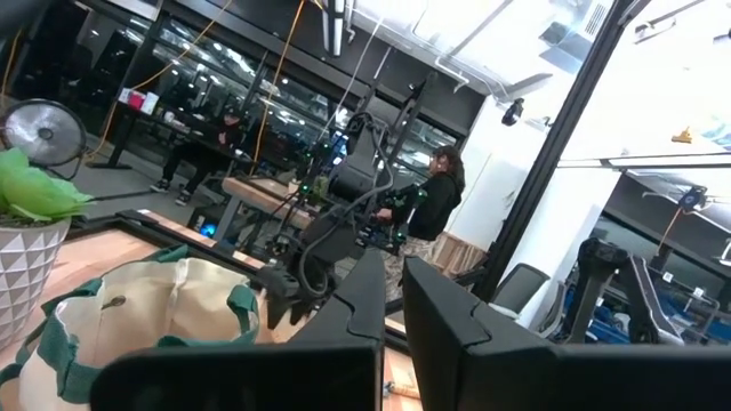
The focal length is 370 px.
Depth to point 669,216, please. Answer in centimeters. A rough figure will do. 406 centimeters.
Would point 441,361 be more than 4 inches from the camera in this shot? No.
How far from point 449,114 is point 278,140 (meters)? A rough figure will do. 2.04 meters.
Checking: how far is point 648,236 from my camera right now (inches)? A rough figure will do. 162 inches.
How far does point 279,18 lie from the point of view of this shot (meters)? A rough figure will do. 4.18 meters.
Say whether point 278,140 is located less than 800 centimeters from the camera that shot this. Yes.
